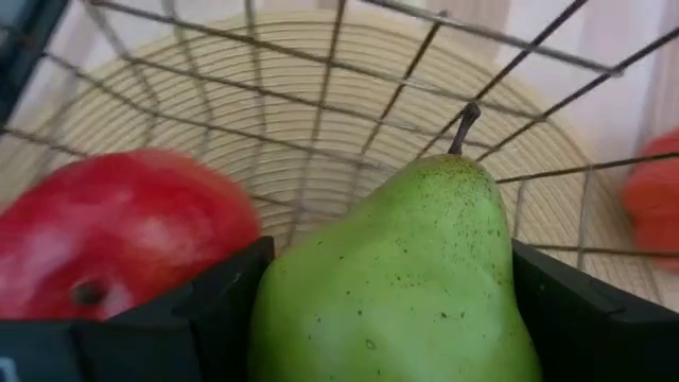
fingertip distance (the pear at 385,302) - 4.6 centimetres
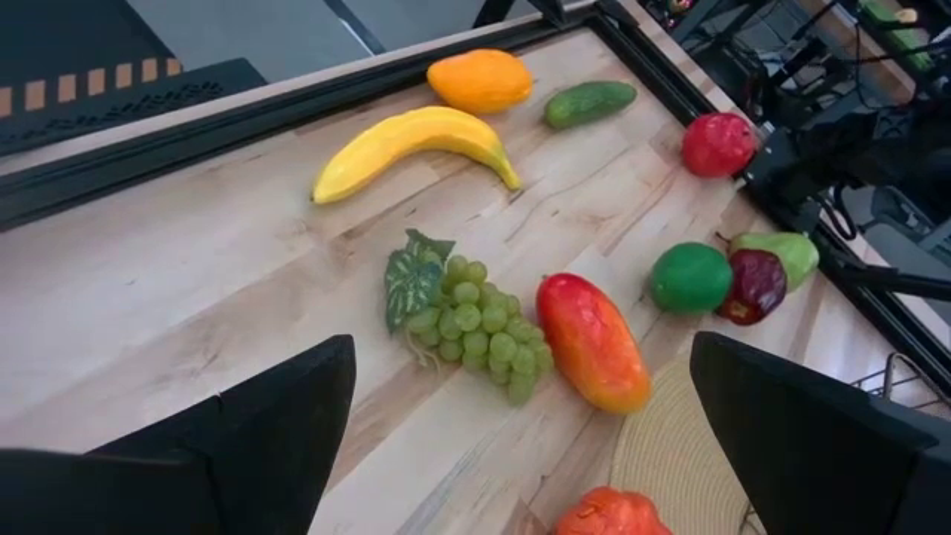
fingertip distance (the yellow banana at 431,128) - 33.4 centimetres
